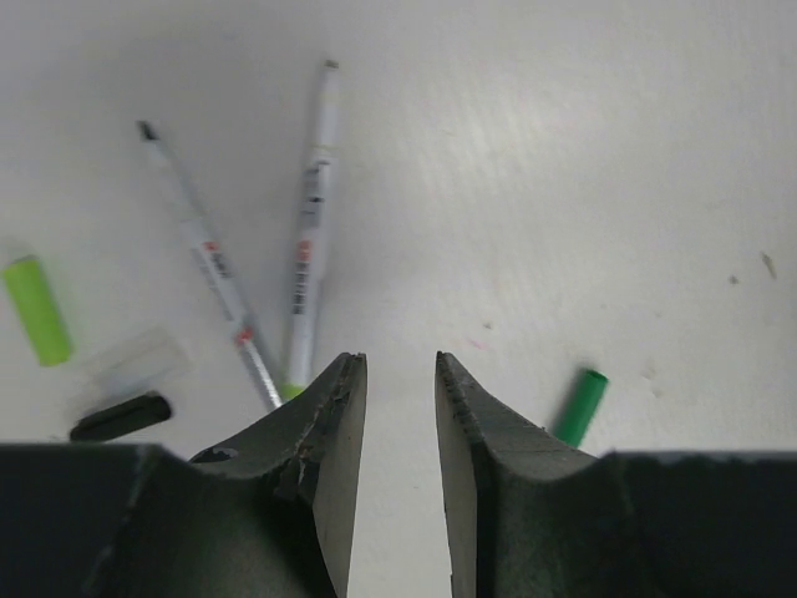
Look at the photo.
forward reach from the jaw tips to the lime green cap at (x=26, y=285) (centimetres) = 3.6
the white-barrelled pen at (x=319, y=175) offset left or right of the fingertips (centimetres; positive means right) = -3.0
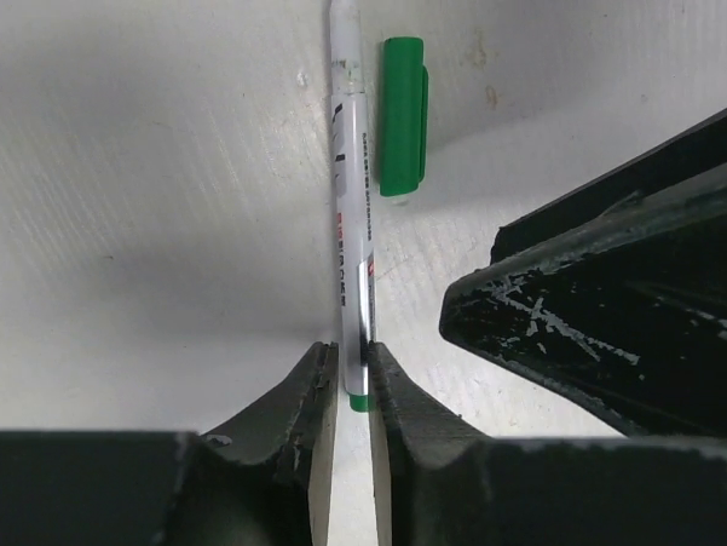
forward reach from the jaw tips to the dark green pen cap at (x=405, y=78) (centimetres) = 4.7
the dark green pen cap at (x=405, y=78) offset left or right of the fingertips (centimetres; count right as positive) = +1.4
